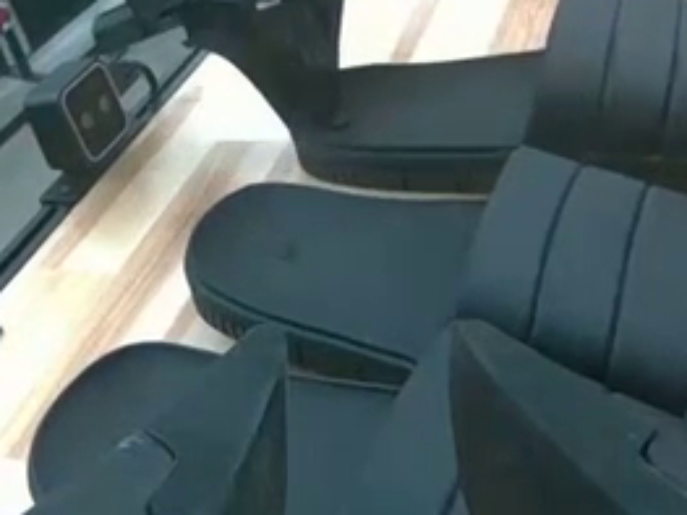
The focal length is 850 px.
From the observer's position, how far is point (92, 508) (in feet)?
0.199

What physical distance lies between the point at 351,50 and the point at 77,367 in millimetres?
274

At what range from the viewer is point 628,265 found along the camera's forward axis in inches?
9.97

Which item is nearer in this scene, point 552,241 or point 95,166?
point 552,241

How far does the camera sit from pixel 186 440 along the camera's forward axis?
7.2cm

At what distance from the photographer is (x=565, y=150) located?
1.125 ft

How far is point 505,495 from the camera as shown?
89 millimetres

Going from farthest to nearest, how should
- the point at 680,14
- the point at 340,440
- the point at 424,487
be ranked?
the point at 680,14 → the point at 340,440 → the point at 424,487

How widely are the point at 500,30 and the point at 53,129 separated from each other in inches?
10.51

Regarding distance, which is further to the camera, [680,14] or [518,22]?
[518,22]

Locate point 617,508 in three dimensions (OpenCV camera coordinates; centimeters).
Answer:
(2.0, 1.9, 6.6)

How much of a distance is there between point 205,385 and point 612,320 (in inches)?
7.06

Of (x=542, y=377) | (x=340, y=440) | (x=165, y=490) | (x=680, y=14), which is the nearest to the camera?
(x=165, y=490)

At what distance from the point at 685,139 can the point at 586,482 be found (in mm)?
286

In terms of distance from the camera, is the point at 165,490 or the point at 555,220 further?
the point at 555,220

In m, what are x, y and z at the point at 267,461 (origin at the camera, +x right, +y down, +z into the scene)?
(-0.008, 0.020, 0.083)

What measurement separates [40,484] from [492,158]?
21.7cm

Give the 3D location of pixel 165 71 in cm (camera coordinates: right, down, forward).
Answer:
(-11.9, -12.4, 55.0)

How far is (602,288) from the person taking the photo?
9.68 inches

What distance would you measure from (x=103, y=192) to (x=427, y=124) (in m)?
0.179

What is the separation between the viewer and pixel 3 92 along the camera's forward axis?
2632 millimetres

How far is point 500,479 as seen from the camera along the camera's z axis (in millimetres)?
89

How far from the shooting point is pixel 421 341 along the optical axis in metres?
0.280
